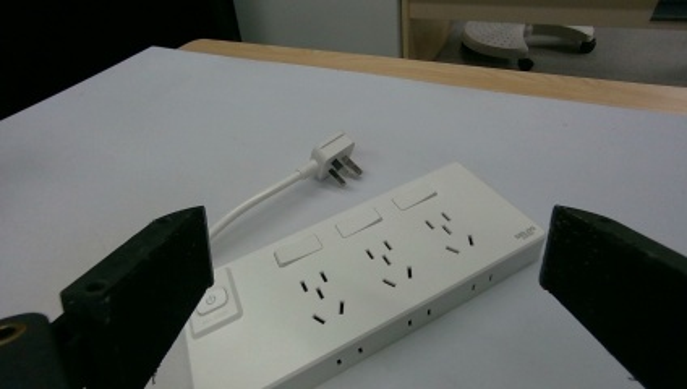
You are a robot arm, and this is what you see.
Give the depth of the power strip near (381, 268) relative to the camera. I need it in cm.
Roughly 20.6 cm.
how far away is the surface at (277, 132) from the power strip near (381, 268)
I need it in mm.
Roughly 222 mm.
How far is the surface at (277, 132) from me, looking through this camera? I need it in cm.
Roughly 37.6 cm.
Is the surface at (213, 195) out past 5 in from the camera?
Yes.
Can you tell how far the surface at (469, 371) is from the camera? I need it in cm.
Roughly 18.2 cm.
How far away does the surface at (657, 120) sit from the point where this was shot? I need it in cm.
Roughly 30.7 cm.
